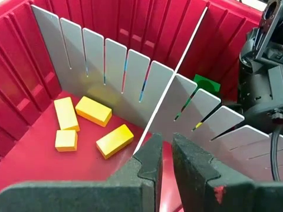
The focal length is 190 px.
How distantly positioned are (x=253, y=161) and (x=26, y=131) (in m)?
0.33

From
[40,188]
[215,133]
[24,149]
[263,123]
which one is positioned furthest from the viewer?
[24,149]

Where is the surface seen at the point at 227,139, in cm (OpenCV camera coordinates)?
(10.4, 4.1, 22.6)

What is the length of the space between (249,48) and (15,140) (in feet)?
1.10

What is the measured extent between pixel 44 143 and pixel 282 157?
324mm

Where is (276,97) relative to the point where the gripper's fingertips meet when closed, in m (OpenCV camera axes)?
(0.114, -0.028, 0.066)

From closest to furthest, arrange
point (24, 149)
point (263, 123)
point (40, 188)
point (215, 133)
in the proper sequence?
point (40, 188), point (263, 123), point (215, 133), point (24, 149)

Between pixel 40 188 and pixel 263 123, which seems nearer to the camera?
pixel 40 188

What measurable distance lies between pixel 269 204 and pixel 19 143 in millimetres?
330

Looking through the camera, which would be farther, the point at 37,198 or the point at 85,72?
the point at 85,72

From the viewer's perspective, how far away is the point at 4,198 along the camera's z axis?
37mm

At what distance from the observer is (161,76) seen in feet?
0.71

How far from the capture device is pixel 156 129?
293mm

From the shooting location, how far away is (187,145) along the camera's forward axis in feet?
0.28

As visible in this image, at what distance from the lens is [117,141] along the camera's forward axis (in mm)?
297

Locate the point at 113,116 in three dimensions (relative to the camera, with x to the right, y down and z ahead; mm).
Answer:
(-46, 18, 328)

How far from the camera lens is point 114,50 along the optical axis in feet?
0.74

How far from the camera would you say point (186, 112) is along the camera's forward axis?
0.23m

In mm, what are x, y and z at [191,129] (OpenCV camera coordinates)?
(67, 32, 252)

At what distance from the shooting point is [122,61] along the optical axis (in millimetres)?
231

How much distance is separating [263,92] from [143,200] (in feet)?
0.64

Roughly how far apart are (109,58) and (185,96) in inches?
4.10

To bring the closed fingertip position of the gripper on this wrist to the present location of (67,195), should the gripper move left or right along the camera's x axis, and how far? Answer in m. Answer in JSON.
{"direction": "left", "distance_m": 0.029}

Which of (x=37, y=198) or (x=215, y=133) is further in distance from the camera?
(x=215, y=133)

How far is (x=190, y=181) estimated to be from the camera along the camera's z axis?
0.07m

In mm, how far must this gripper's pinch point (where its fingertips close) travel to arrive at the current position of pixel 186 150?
30

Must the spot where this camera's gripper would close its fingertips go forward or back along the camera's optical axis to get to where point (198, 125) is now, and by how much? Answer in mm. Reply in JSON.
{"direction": "forward", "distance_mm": 131}
